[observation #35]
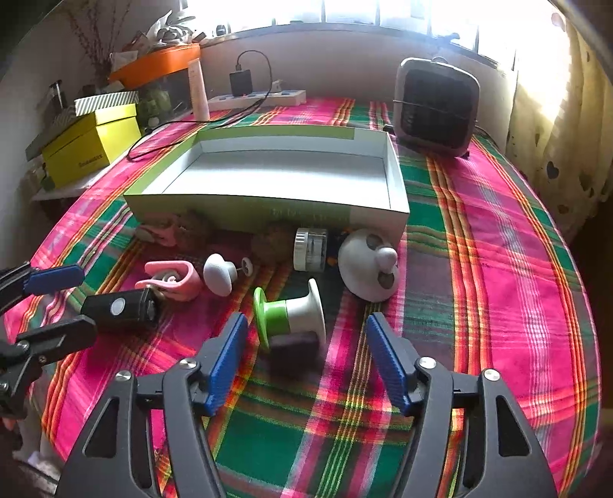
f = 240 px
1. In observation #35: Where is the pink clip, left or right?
left
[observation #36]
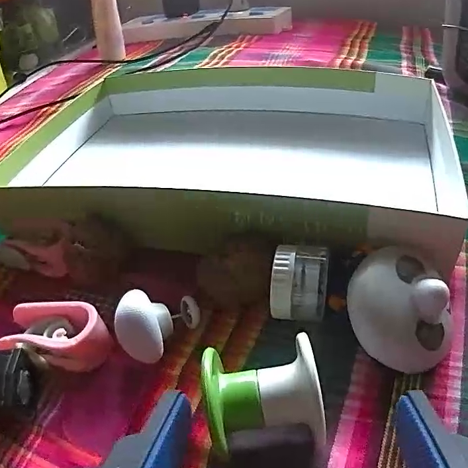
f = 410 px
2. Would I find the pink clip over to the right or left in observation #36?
left
